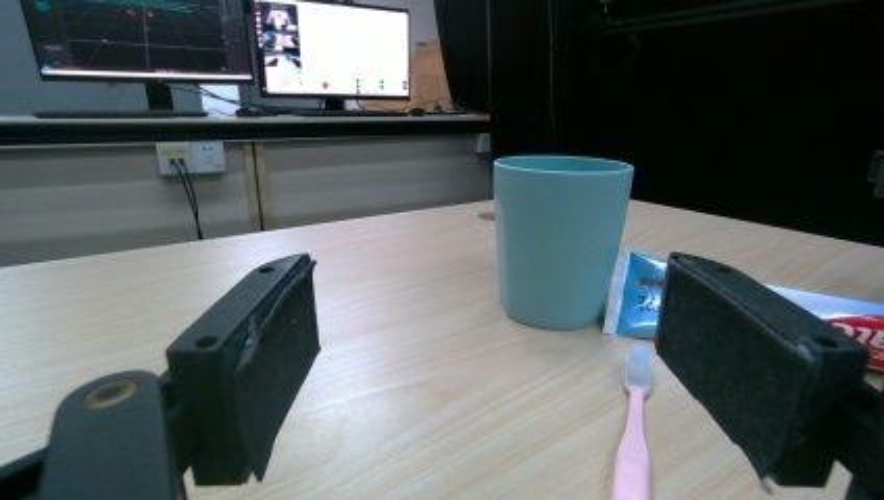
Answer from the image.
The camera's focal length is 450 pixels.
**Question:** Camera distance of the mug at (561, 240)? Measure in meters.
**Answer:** I'd estimate 0.260 m.

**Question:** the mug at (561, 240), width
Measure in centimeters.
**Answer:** That'd be about 7.4 cm.

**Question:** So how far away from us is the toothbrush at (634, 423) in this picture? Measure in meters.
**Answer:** 0.198 m.

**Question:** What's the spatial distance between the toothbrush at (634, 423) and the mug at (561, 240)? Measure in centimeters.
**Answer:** roughly 10.4 cm

